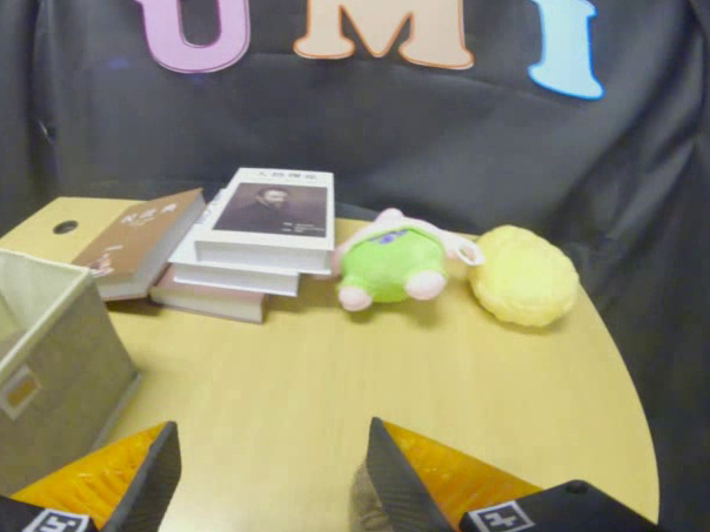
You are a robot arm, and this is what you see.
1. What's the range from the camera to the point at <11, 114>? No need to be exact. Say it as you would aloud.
Five hundred ninety-three millimetres.
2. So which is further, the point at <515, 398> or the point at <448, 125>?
The point at <448, 125>.
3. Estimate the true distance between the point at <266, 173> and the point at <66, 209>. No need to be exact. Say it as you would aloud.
Four hundred ninety-four millimetres.
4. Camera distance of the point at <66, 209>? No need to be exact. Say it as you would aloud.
Six hundred ninety-one millimetres.
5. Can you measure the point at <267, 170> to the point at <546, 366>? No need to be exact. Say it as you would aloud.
Five hundred eighty-four millimetres.
